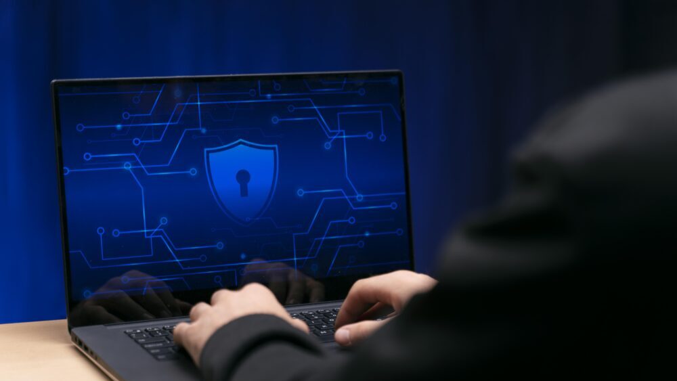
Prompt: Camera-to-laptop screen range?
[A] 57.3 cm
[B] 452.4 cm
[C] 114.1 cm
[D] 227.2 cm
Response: [C]

